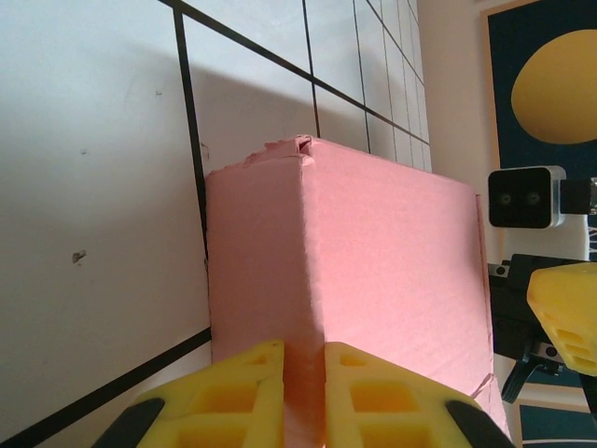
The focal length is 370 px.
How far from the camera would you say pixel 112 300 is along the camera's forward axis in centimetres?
8.5

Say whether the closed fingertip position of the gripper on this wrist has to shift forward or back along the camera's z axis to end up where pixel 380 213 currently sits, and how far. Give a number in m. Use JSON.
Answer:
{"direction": "forward", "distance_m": 0.020}

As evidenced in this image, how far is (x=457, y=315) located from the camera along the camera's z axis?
0.158m

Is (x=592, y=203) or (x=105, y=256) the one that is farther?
(x=592, y=203)

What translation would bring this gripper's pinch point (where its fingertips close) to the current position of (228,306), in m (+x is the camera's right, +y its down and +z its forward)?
(-0.021, -0.011, 0.012)

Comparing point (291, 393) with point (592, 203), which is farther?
point (592, 203)

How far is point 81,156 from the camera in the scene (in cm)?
8.1

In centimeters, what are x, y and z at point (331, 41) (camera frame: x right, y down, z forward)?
(2.2, -11.6, 23.0)

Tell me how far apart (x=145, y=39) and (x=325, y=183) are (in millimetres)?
62

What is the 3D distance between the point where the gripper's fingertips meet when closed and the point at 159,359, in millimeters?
37

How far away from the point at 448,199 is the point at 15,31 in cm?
15.3

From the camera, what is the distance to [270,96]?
6.20 inches

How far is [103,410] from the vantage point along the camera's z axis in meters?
0.081

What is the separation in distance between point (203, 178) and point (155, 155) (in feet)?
0.064

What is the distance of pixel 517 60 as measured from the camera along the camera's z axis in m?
0.621

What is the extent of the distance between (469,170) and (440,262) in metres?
0.585

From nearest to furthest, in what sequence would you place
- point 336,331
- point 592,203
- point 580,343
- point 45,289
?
point 45,289, point 336,331, point 580,343, point 592,203

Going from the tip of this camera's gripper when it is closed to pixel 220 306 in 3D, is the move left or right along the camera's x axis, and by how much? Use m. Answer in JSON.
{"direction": "left", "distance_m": 0.024}

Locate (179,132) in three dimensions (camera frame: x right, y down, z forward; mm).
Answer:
(-34, -28, 108)

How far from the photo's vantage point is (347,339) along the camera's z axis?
97mm

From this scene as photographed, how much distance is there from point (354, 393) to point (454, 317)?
4.03 inches

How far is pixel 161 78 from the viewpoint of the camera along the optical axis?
0.103 metres

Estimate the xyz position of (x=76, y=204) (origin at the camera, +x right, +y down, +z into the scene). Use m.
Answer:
(-0.047, -0.005, 0.079)

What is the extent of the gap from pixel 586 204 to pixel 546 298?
10.8cm

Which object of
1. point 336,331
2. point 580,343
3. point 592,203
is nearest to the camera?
point 336,331

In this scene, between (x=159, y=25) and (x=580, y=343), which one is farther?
(x=580, y=343)

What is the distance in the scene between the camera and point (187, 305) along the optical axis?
0.348 ft
